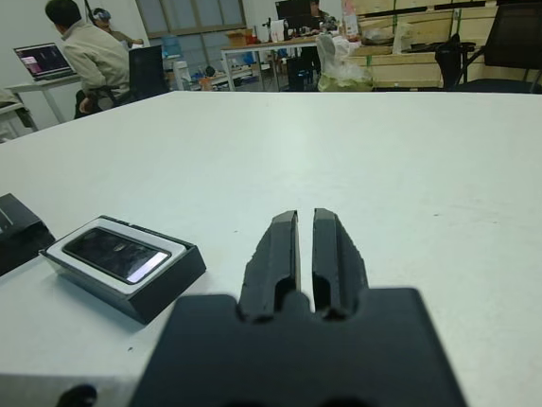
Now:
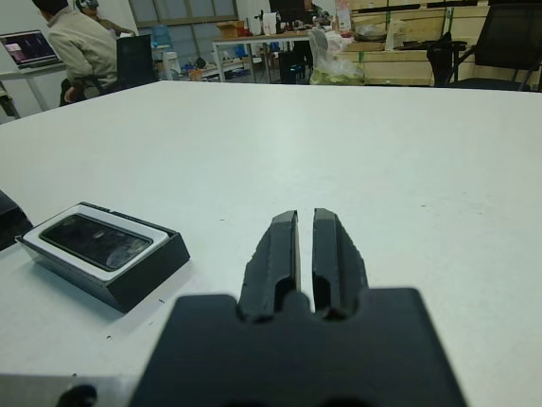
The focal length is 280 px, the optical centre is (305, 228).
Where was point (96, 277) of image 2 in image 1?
[118, 291]
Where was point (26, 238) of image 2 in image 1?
[49, 251]
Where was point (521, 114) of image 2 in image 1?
[533, 117]
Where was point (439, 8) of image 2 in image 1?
[446, 10]
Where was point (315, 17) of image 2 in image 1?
[322, 23]
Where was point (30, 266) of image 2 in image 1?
[54, 278]
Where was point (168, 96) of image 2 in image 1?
[180, 106]
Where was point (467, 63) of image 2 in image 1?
[477, 64]
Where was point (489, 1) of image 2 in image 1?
[497, 1]
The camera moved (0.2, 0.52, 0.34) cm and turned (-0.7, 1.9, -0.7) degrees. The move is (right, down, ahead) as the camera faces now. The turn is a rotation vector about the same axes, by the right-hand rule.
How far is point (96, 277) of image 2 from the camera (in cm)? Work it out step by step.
In image 1: (118, 291)
Lens distortion: small
Without the rotation = (118, 291) rotated by (0.7, -1.9, 0.7) degrees = (104, 286)
Shift in y = 286 - 277 = 9 px, too small to triangulate
Depth by eye: about 14.9 cm
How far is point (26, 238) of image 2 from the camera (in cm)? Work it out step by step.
In image 1: (49, 251)
Lens distortion: too large to triangulate
Depth by eye: about 18.3 cm
